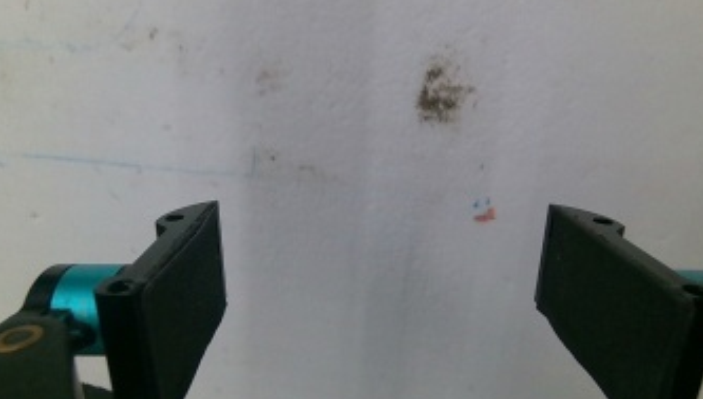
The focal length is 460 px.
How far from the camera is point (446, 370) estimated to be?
0.707 ft

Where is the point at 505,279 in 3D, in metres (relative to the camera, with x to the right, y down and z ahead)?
(0.067, 0.035, 0.201)

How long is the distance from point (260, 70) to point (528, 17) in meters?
0.11

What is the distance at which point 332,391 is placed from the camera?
0.746ft

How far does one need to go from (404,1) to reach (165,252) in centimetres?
14.3

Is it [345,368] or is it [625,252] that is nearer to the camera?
[625,252]

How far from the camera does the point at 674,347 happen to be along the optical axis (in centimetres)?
6.8

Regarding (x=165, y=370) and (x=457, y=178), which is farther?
(x=457, y=178)

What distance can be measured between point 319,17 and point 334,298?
4.87 inches

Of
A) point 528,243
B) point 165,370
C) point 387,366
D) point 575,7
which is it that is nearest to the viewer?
point 165,370

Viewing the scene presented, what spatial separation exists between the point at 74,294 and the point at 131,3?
16.5 cm

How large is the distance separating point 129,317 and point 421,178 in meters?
0.15

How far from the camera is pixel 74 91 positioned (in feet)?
0.69

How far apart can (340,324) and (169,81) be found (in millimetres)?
136

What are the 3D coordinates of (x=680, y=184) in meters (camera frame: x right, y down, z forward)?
(0.128, -0.006, 0.181)

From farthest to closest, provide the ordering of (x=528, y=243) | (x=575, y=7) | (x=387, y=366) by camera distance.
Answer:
(x=387, y=366), (x=528, y=243), (x=575, y=7)

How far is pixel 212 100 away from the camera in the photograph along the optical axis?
7.92 inches

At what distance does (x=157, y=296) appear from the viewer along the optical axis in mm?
71

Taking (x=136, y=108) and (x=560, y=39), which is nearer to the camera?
(x=560, y=39)

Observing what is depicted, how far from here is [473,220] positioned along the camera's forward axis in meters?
0.20

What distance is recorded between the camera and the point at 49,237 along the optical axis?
23.3cm

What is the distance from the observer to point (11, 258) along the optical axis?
0.24 meters

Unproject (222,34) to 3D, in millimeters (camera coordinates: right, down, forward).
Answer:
(-55, -70, 193)
